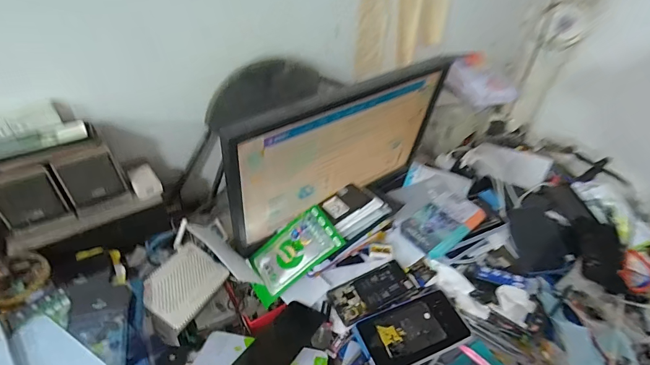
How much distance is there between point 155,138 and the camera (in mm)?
1115

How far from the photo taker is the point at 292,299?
25.89 inches

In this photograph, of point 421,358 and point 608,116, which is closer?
point 421,358

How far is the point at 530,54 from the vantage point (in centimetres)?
96.3

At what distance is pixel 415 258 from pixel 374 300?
13.9 centimetres

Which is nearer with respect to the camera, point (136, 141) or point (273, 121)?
point (273, 121)

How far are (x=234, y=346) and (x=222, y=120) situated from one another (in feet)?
1.33

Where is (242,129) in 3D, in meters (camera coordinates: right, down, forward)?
(-0.107, -0.069, 0.477)

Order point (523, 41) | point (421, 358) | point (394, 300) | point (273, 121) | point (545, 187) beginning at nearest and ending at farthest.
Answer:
point (273, 121) → point (421, 358) → point (394, 300) → point (545, 187) → point (523, 41)

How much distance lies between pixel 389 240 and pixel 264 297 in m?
0.29

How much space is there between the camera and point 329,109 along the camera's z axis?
0.56 meters

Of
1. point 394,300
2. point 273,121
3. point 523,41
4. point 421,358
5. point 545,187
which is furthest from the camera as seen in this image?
point 523,41

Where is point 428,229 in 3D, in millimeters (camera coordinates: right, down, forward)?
(200, 91, 713)

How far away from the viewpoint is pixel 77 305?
502 mm

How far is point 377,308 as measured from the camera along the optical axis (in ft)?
2.18

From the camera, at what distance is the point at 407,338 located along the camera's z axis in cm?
60.6

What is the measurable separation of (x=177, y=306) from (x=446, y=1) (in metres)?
0.85

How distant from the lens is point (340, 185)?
73.4cm

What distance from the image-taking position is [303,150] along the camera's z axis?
22.88 inches

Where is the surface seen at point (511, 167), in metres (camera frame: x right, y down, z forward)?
(0.468, -0.036, 0.919)

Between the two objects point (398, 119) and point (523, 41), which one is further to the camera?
point (523, 41)

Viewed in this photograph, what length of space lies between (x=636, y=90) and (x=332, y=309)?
3.426 ft

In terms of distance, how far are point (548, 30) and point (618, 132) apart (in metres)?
0.49
